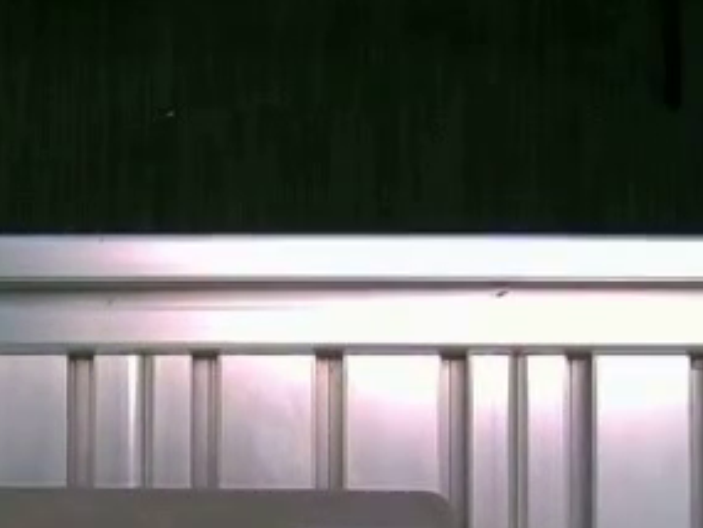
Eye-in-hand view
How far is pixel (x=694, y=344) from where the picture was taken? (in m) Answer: Estimated at 0.312 m.
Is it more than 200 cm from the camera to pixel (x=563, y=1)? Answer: No.
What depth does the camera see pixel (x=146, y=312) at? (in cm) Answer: Looks like 31.0 cm.
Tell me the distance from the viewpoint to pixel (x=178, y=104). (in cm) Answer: 115.4 cm or so.
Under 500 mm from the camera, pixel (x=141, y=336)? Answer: Yes.
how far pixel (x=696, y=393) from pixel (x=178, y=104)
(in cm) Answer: Just about 92.5 cm.
